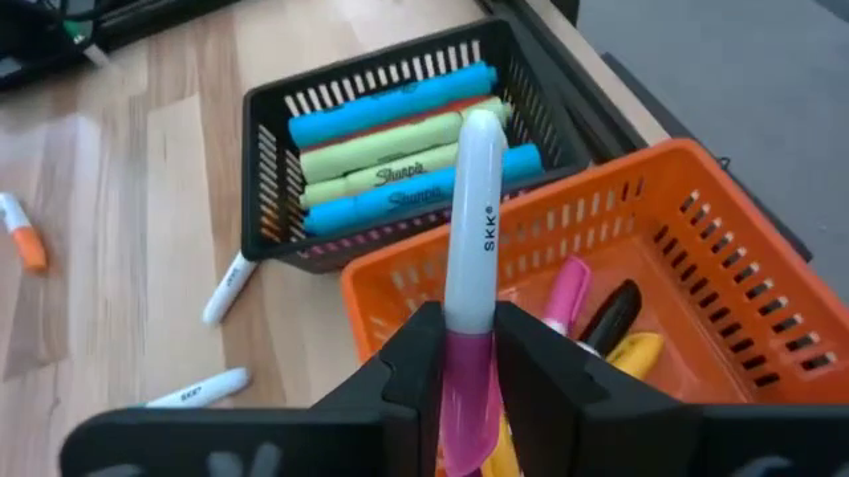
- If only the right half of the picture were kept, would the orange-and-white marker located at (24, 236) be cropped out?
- Yes.
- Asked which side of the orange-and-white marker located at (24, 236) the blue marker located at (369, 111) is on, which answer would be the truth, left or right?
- Right.
